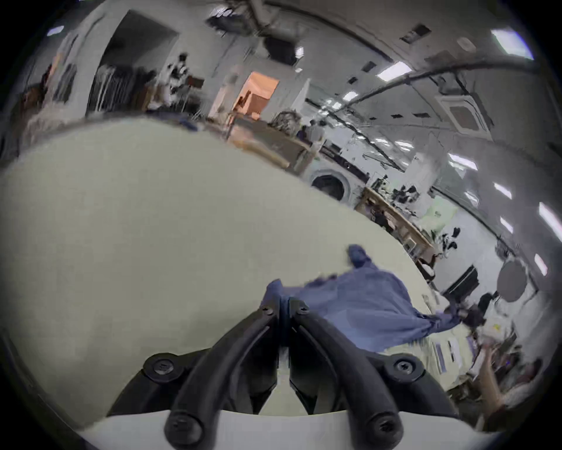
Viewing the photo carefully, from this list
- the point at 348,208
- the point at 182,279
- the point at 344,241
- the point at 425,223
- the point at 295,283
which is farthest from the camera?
the point at 425,223

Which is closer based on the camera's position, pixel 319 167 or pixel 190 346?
pixel 190 346

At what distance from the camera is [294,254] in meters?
0.372

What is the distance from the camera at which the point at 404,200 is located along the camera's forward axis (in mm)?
3656

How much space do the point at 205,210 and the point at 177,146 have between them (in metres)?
0.365

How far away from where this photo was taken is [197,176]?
0.403 metres

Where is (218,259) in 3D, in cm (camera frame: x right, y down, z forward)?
(-10.1, 5.4, 25.5)

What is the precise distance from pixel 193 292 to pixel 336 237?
0.490 metres

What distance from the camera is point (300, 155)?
1532 millimetres

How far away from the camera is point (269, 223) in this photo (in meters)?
0.414

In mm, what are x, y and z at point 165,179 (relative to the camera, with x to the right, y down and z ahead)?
(-271, -108, 320)

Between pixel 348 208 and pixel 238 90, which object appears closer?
pixel 348 208

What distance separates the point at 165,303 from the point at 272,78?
6906 millimetres

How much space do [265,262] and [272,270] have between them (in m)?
0.020

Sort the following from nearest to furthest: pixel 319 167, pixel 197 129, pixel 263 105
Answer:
1. pixel 197 129
2. pixel 319 167
3. pixel 263 105

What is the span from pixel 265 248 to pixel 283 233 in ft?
0.293

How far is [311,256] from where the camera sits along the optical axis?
0.399 metres

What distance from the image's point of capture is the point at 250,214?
0.401m

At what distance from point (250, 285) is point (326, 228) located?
408 mm

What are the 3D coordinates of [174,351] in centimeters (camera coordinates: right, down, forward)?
(-11.7, 13.8, 12.3)

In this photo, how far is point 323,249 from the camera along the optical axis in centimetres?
45.5

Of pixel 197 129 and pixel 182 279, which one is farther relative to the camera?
pixel 197 129

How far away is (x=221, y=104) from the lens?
4789 millimetres
